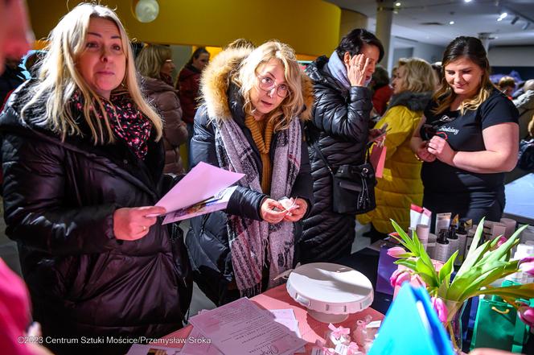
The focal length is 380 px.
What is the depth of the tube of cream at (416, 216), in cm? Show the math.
Edges: (417, 205), (412, 229)
Real size ≈ 9.9 cm
Apparent size = √((417 - 412)² + (229 - 205)²) = 25 px
Distance from the camera = focal length · real size / apparent size = 380 · 9.9 / 25 = 150.5 cm
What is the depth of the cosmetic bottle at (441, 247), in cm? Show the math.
Edges: (444, 229), (440, 261)
Real size ≈ 13.0 cm
Apparent size = √((444 - 440)² + (261 - 229)²) = 32 px
Distance from the camera = focal length · real size / apparent size = 380 · 13.0 / 32 = 154.4 cm
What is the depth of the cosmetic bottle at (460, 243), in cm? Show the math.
Edges: (462, 220), (459, 266)
Real size ≈ 19.8 cm
Apparent size = √((462 - 459)² + (266 - 220)²) = 46 px
Distance from the camera = focal length · real size / apparent size = 380 · 19.8 / 46 = 163.6 cm
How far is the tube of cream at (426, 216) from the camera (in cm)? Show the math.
Edges: (427, 208), (423, 225)
Real size ≈ 6.6 cm
Apparent size = √((427 - 423)² + (225 - 208)²) = 17 px
Distance from the camera = focal length · real size / apparent size = 380 · 6.6 / 17 = 147.5 cm
